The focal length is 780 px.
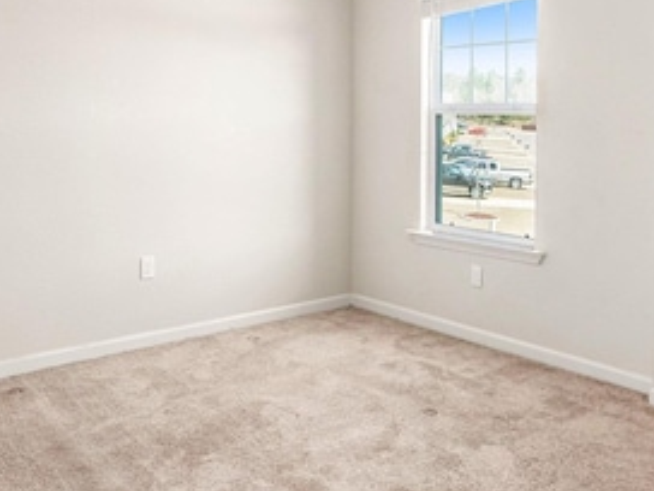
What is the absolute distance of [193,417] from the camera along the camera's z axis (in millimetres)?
3530

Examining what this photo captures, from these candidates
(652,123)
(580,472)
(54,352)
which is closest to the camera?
(580,472)

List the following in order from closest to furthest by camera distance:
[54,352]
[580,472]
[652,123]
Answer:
[580,472], [652,123], [54,352]

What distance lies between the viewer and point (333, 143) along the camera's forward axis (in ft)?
17.2

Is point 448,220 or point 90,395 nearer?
point 90,395

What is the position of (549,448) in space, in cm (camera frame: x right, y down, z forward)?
(89, 80, 307)

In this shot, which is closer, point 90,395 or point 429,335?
point 90,395

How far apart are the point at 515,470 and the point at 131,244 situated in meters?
2.49

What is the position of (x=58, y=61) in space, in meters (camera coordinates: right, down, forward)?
(-1.35, -0.95, 4.08)

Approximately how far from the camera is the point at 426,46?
4.74 m

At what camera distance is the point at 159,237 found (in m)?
4.56

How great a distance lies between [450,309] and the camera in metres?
4.72

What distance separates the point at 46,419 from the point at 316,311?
6.77 feet

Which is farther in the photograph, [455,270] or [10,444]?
[455,270]

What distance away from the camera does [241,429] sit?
3380mm

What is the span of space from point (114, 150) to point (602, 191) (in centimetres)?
259

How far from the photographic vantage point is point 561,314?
405 centimetres

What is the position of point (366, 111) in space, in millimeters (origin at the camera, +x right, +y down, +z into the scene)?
(278, -907, 5197)

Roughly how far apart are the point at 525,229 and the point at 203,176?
191 cm

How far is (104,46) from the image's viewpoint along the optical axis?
13.8 ft

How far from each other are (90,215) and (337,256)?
5.63ft

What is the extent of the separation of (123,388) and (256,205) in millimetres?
1454

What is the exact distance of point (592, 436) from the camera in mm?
3169
